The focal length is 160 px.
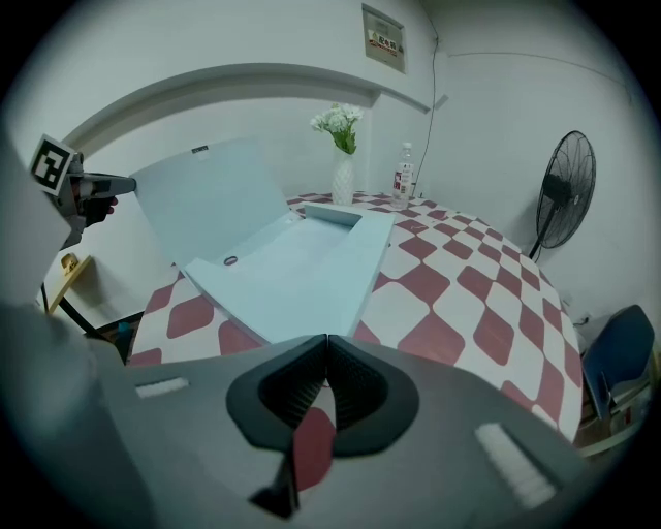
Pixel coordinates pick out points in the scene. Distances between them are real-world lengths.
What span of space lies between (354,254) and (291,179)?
99.5cm

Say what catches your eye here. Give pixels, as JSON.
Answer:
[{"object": "raised cover", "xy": [202, 201]}]

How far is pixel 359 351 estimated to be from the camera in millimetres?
80

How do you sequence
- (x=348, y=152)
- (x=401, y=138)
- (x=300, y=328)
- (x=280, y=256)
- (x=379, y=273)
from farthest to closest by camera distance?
(x=401, y=138)
(x=348, y=152)
(x=280, y=256)
(x=379, y=273)
(x=300, y=328)

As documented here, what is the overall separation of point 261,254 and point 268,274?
2.55 inches

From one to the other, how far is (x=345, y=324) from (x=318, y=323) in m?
0.024

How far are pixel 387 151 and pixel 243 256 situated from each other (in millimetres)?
1376

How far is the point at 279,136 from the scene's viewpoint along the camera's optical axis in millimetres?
792

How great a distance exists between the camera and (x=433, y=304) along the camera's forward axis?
19.4 cm

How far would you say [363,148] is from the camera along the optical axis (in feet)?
3.542

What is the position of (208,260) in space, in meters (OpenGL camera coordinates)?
(-0.237, 0.000, -0.264)

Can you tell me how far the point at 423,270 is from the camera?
25.3cm

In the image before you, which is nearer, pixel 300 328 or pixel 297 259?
pixel 300 328

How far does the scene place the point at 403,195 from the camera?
0.480m

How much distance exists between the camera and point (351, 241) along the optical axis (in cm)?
22.3

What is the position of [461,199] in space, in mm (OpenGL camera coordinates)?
(1229, 564, -1139)

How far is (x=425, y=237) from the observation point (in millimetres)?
348

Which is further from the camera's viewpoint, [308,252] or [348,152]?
[348,152]
